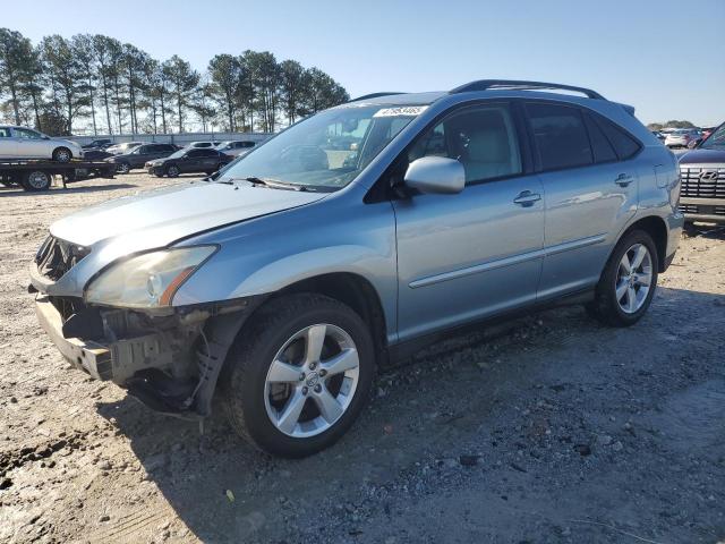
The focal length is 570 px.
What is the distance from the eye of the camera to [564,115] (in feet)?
14.0

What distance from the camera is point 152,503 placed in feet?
8.61

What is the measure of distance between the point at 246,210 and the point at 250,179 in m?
0.81

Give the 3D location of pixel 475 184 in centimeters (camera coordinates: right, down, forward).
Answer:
(69, -54, 352)

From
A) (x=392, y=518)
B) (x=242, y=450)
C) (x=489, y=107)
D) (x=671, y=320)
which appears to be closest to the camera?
(x=392, y=518)

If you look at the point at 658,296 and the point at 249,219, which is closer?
the point at 249,219

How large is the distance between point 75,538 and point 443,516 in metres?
1.56

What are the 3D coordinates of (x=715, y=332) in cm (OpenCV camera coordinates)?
(287, 49, 468)

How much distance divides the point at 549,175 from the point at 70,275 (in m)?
3.00

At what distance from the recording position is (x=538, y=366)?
4.04 metres

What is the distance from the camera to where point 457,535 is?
2385mm

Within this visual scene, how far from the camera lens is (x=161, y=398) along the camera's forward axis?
104 inches

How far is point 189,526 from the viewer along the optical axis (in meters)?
2.47

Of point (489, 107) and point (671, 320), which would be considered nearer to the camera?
point (489, 107)

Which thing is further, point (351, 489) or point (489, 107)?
point (489, 107)

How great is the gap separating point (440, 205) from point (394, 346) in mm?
837

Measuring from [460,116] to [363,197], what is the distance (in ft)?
3.36

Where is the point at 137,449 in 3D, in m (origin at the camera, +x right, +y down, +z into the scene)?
(-1.20, 0.94, 3.06)

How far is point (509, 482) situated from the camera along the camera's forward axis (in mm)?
2748

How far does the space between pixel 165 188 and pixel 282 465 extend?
6.96ft

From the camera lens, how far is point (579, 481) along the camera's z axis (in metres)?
2.74

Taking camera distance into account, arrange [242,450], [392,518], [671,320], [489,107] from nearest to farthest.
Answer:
[392,518] → [242,450] → [489,107] → [671,320]

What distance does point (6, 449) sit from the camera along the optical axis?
3051 mm
